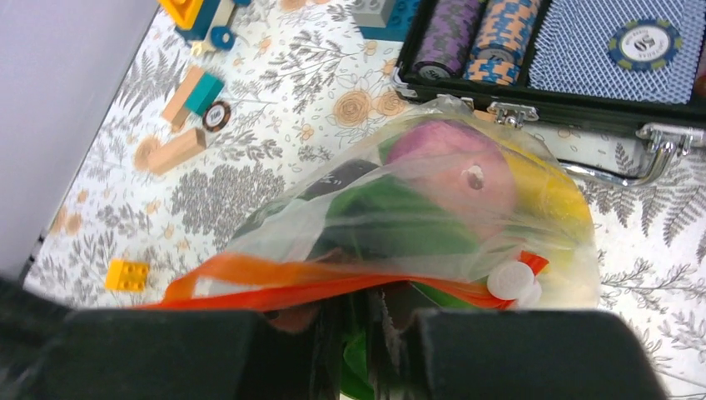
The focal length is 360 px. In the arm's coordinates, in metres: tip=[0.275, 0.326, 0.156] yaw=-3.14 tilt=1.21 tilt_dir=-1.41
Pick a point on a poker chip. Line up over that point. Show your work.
Poker chip: at (645, 42)
Where the gripper would land: (428, 281)
Error right in the image: about 0.163 m
Error up in the image: about 0.151 m
Image right, in the arm's axes = (cos(yaw), sin(yaw)) = (cos(-3.14), sin(-3.14)) = (-1.000, -0.002)
Image up, in the arm's axes = (-sin(yaw), cos(yaw)) = (0.002, -1.000)
Move = error right * image right + error up * image up = 0.163 * (-1.000, -0.002) + 0.151 * (0.002, -1.000) = (-0.163, -0.151) m
Goal = tip + move = (0.275, 0.326) + (-0.163, -0.151) = (0.112, 0.175) m
Length of the move = sqrt((-0.163)^2 + (-0.151)^2) = 0.222 m
Lined up before the move (within 0.02 m)? 0.222 >= 0.02, so no
